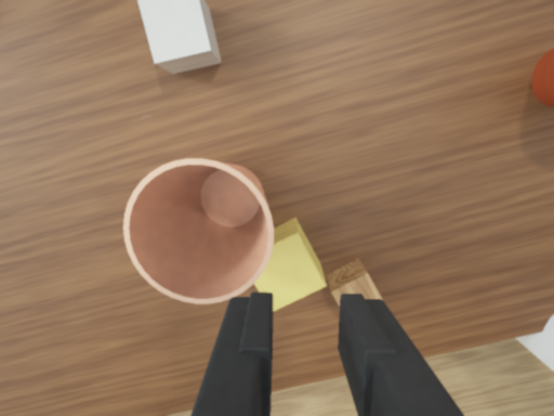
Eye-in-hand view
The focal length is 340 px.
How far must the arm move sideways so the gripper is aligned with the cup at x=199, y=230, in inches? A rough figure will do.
left by 3
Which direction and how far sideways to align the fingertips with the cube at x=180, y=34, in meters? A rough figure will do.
left by 0.08
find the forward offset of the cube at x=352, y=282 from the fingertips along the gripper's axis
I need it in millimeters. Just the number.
154
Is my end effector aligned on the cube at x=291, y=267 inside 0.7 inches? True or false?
False.
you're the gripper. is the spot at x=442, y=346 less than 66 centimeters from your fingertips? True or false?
True.
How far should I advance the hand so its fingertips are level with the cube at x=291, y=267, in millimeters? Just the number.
139
